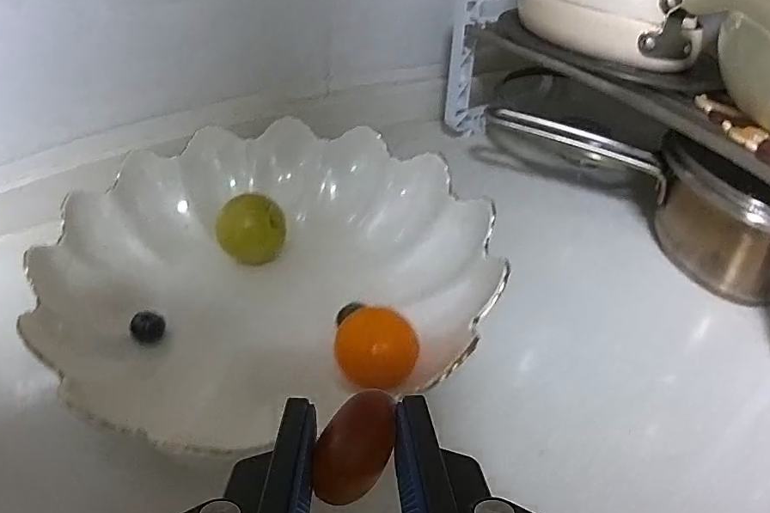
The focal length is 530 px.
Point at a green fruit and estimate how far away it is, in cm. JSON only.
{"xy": [253, 227], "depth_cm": 34.2}
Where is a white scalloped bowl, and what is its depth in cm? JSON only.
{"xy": [381, 231], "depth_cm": 37.2}
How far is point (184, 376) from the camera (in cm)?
29.0
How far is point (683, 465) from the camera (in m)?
0.247
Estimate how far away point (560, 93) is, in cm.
56.5
